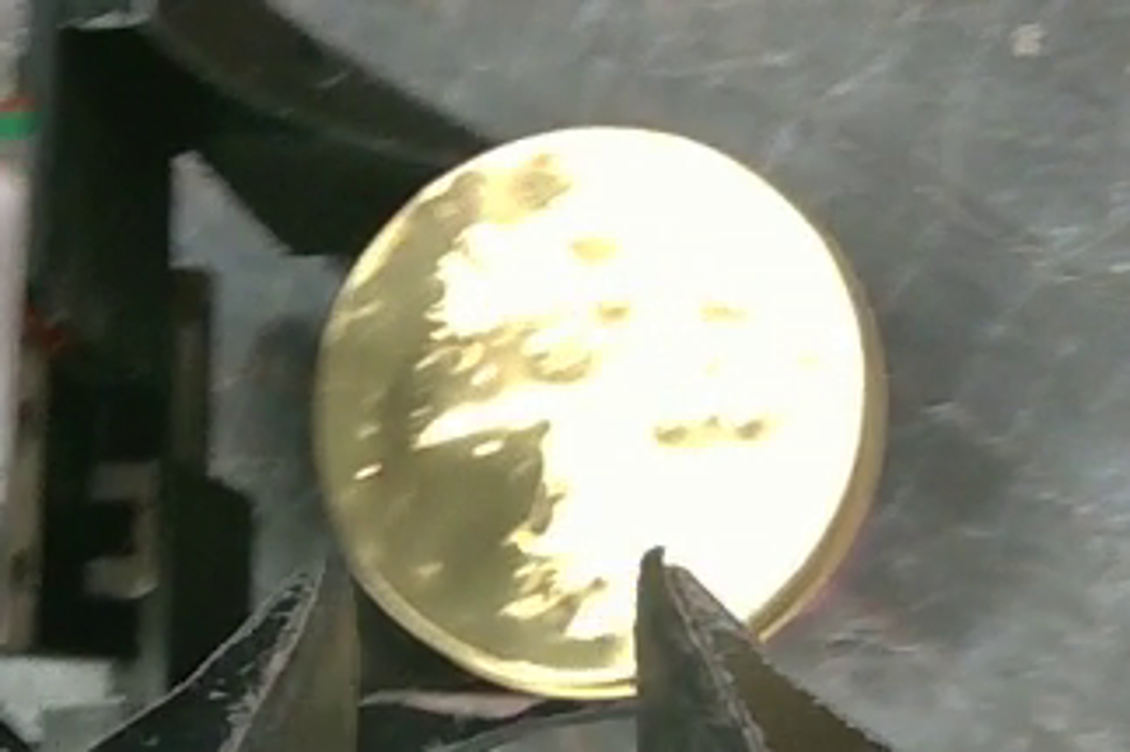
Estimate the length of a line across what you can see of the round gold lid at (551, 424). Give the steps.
Physical size: about 8.3 cm
Opposite edges: (334, 520), (856, 291)
Size in pixels = sqrt((856 - 334)^2 + (520 - 291)^2) = 570 px
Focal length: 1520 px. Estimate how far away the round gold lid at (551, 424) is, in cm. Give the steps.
Depth = focal length * physical size / size in pixels = 1520 * 8.3 / 570 = 22.1 cm
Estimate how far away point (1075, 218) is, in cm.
26.4
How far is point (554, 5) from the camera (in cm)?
29.9
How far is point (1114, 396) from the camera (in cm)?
25.9
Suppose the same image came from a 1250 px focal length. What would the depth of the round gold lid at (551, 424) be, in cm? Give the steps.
Depth = focal length * physical size / size in pixels = 1250 * 8.3 / 570 = 18.2 cm
